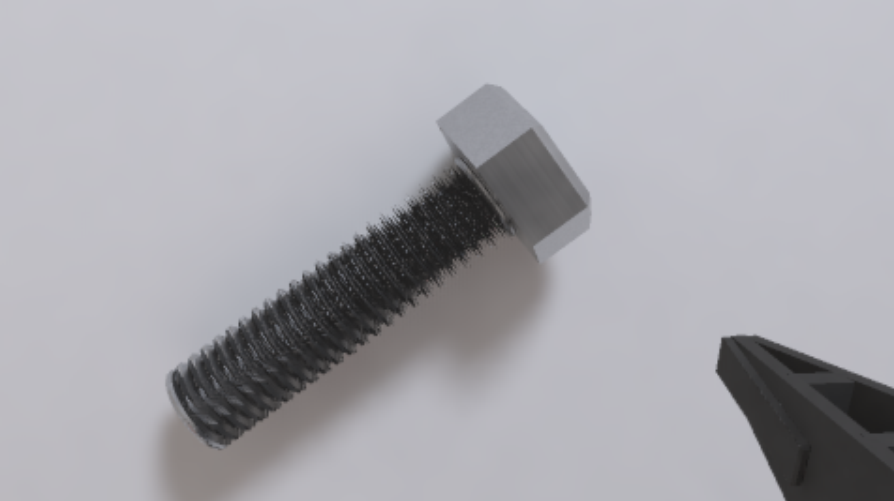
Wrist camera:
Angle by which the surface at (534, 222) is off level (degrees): 1
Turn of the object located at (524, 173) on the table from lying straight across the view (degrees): 36
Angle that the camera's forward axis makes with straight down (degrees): 15
